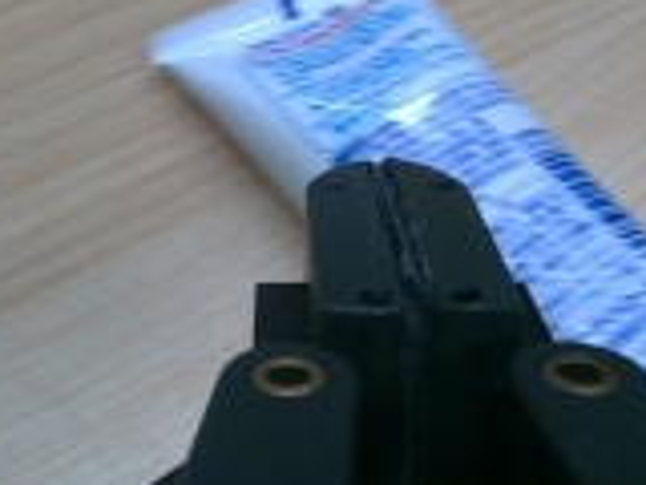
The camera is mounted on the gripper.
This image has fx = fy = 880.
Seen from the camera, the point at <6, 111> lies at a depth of eighteen centimetres.
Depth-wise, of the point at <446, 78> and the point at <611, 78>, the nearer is the point at <446, 78>.
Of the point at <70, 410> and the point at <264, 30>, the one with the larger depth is the point at <264, 30>.
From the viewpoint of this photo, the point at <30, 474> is fifteen centimetres away.
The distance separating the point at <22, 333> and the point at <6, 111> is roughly five centimetres.
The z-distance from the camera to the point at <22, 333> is sixteen centimetres.
